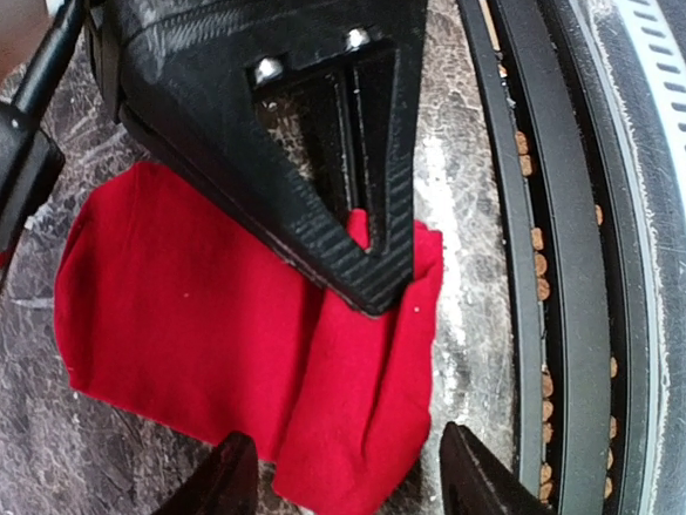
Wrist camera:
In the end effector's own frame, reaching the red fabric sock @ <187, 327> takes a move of 5 centimetres to the left, 1 centimetre up and 3 centimetres forward.
